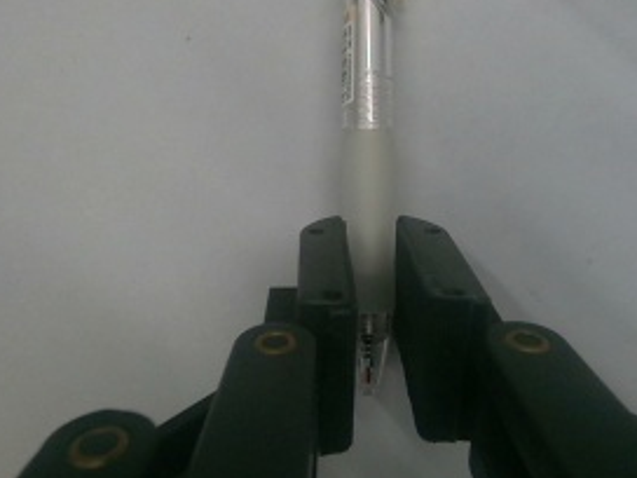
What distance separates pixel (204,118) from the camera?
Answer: 122 mm
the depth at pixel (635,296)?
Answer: 113 mm
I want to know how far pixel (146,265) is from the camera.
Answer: 115 mm
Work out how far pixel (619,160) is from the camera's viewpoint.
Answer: 120 mm
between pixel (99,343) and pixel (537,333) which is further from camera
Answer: Pixel (99,343)
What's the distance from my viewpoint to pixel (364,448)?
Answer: 108 mm
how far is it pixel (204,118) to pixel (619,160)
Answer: 99 mm
